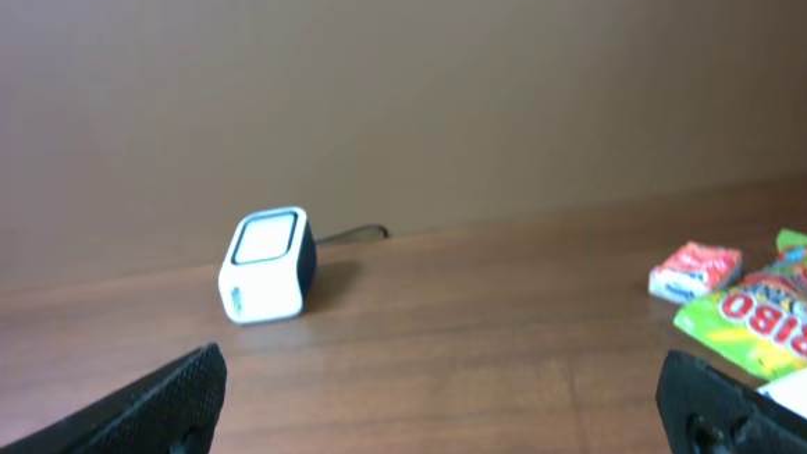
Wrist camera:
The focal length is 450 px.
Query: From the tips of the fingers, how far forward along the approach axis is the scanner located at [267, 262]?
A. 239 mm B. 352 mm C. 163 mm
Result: B.
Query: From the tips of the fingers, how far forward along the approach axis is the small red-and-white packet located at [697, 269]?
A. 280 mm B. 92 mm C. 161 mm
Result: A.
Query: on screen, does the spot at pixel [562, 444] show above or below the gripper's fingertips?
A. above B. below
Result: B.
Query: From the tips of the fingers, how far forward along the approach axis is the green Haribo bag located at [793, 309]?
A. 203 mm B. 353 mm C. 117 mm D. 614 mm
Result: A.
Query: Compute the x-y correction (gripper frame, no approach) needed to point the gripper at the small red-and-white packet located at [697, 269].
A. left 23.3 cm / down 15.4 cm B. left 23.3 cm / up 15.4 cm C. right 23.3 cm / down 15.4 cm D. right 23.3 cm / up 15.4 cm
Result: C.
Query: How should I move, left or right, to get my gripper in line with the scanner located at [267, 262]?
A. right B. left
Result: B.
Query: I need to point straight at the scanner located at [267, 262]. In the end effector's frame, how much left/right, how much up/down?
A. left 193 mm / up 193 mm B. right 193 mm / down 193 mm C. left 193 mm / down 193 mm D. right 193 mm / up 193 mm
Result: C.
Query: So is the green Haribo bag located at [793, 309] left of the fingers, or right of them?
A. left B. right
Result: B.
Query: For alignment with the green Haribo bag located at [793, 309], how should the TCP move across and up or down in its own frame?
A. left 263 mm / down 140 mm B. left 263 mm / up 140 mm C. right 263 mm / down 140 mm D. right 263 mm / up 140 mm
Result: C.
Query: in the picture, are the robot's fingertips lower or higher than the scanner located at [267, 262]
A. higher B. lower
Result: B.
